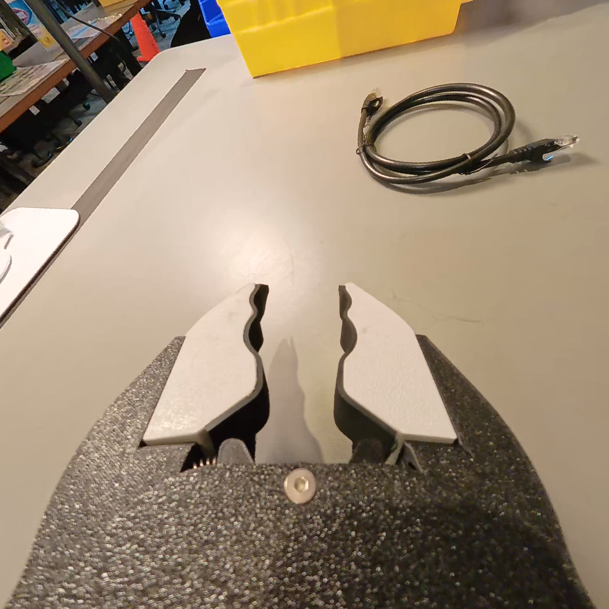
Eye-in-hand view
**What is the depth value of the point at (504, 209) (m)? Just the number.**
0.188

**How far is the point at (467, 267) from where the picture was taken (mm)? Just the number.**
174

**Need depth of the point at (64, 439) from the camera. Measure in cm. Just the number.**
18.4

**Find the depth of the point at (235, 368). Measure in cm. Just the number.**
7.9

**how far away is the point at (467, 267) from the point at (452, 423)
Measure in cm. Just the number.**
14.2

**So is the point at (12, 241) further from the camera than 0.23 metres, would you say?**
Yes

